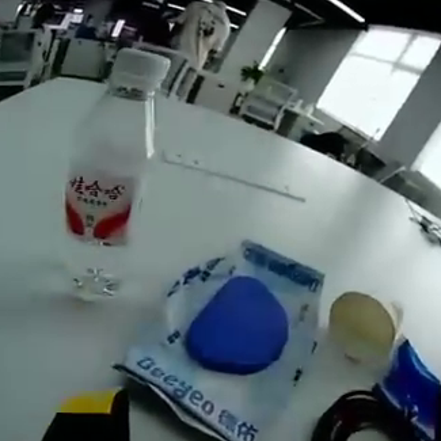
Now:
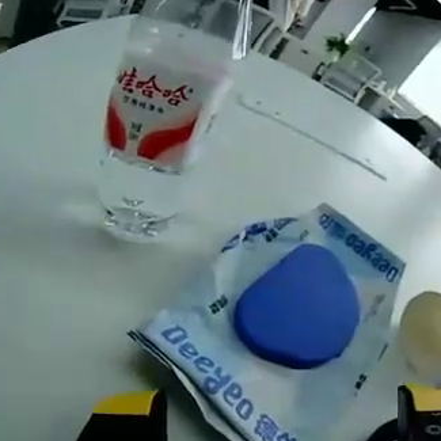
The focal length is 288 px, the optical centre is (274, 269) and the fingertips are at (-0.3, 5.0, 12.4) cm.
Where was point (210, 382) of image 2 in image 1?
[178, 391]
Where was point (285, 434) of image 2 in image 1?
[244, 423]
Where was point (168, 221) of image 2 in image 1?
[123, 281]
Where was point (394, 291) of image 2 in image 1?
[317, 298]
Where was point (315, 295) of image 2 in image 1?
[248, 315]
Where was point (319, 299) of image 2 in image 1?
[252, 317]
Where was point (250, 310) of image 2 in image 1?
[198, 336]
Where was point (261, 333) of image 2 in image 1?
[211, 352]
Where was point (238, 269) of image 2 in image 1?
[183, 307]
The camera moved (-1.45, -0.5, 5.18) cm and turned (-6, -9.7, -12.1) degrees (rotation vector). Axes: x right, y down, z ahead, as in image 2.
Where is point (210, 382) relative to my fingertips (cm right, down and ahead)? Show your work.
In image 1: (178, 391)
Lens distortion: large, but it has little effect on this depth
Corrected for the turn = (178, 391) rotated by (6, 9.7, 12.1) degrees = (213, 337)
Disparity in y = 337 - 382 = -45 px
Pixels from centre = 337 - 269 = 68 px
Depth = (focal length * move down - pixels from centre * move ahead) / disparity = (288 * (-0.5) - 68 * 5.18) / (-45) = (-144 - 352.24) / (-45) = -496.24 / (-45) = 11.0 cm
Right of the camera: about -2.6 cm
Down from the camera: about 4.6 cm
From the fingertips = (right, down, depth) - fingertips = (-2.6, 4.6, 11.0) - (-0.3, 5.0, 12.4) = (-2.3, -0.4, -1.4) cm
Is that point where the fingertips would close? maybe
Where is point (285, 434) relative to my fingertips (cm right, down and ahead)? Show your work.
In image 1: (244, 423)
Lens distortion: large, but it has little effect on this depth
Corrected for the turn = (244, 423) rotated by (6, 9.7, 12.1) degrees = (266, 381)
Disparity in y = 381 - 434 = -53 px
Pixels from centre = 381 - 269 = 112 px
Depth = (focal length * move down - pixels from centre * move ahead) / disparity = (288 * (-0.5) - 112 * 5.18) / (-53) = (-144 - 580.16) / (-53) = -724.16 / (-53) = 13.7 cm
Right of the camera: about 0.6 cm
Down from the camera: about 8.9 cm
From the fingertips = (right, down, depth) - fingertips = (0.6, 8.9, 13.7) - (-0.3, 5.0, 12.4) = (0.9, 3.9, 1.3) cm
Is that point where the fingertips would close? no
